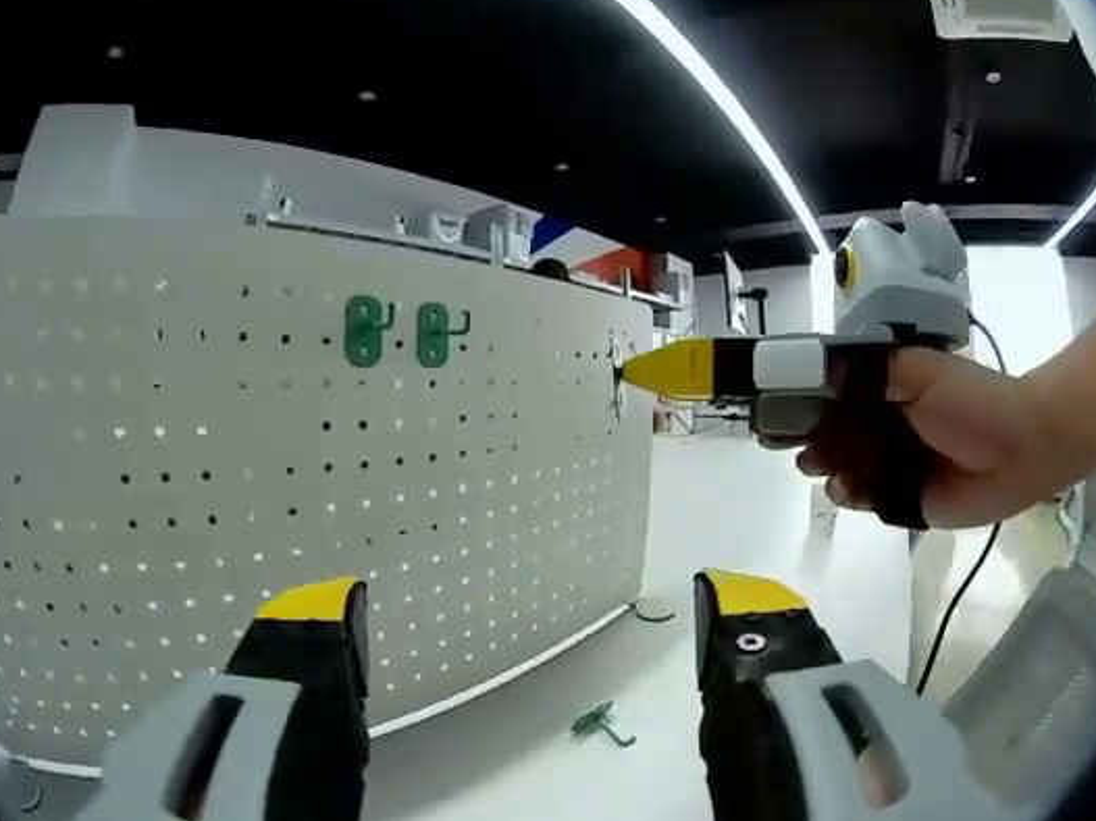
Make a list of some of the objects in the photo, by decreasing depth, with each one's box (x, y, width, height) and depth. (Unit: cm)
green hook: [570, 700, 66, 48]; 27.7 cm
green hook: [345, 295, 50, 73]; 26.1 cm

